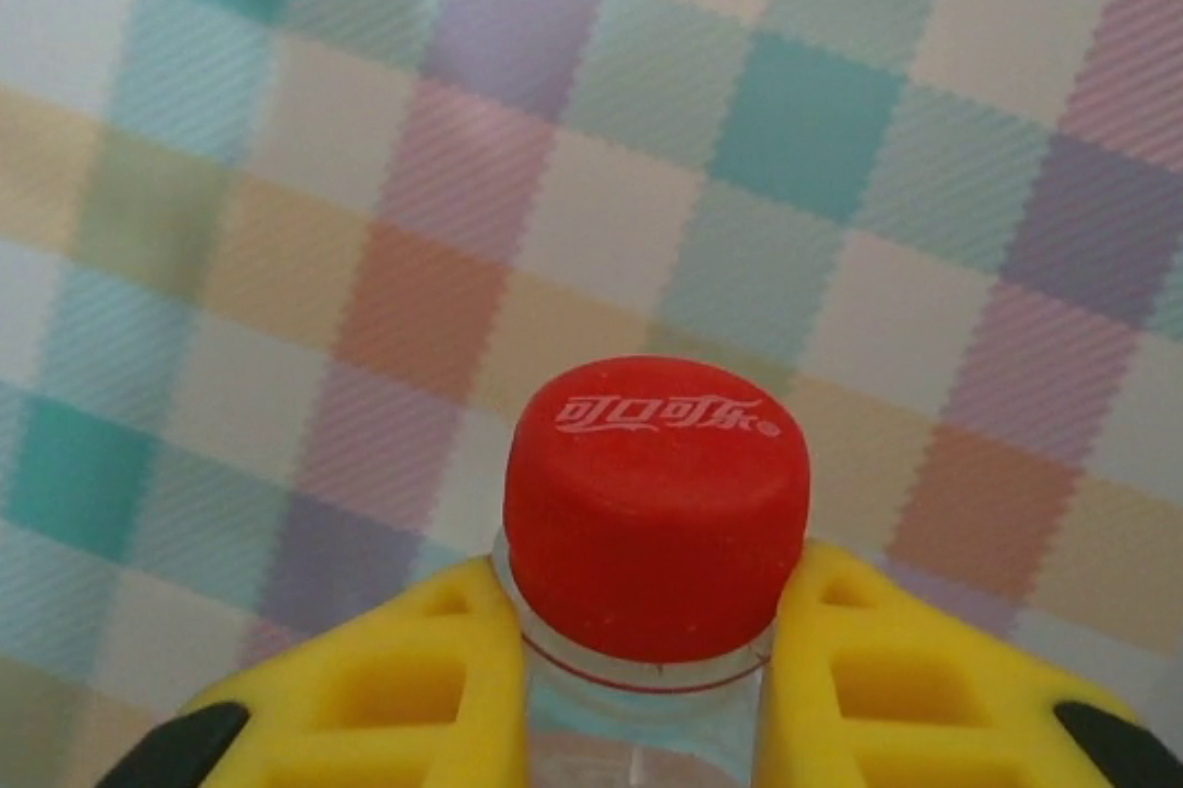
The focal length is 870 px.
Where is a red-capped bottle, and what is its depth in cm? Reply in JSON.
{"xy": [655, 512], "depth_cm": 7.2}
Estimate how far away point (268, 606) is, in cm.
53.7
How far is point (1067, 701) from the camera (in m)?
0.063
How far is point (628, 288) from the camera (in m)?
0.502
